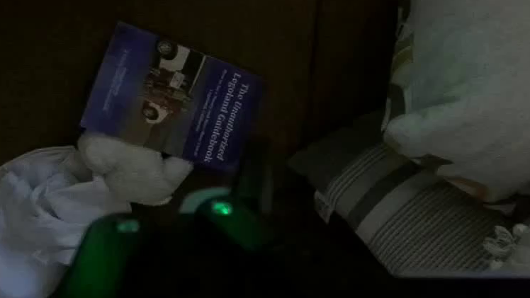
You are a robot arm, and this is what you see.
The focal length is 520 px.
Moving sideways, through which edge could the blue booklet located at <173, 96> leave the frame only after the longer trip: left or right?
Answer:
right
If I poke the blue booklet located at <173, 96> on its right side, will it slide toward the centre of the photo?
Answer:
no
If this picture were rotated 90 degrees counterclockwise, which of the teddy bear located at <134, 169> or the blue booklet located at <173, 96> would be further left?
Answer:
the blue booklet
